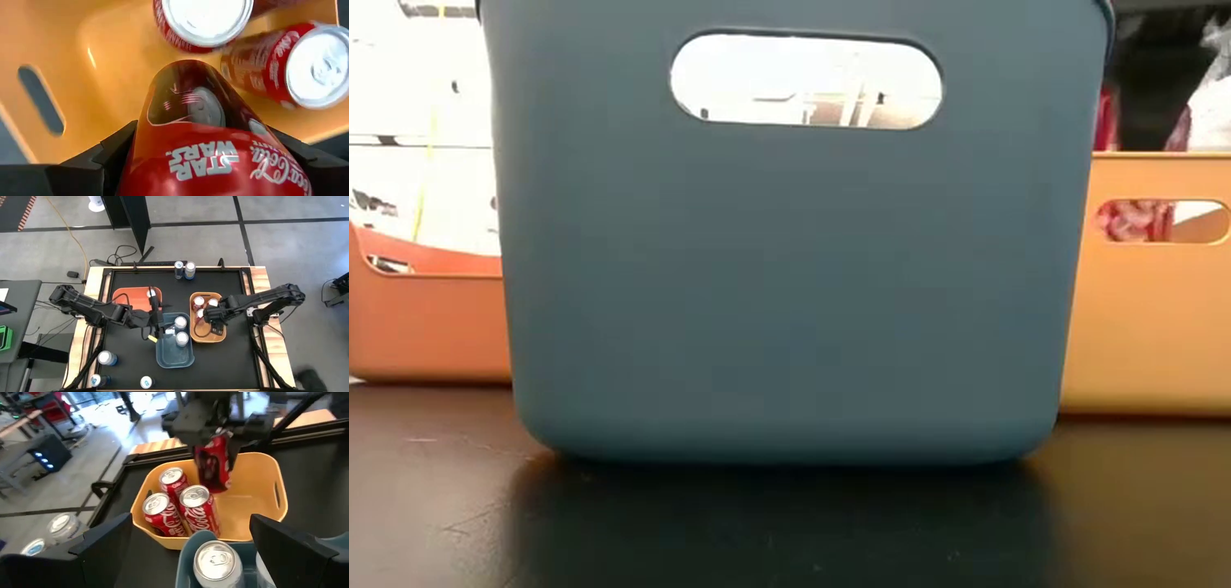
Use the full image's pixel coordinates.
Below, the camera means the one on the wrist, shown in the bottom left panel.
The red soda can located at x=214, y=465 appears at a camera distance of 0.304 metres.
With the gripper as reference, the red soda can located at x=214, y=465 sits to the right.
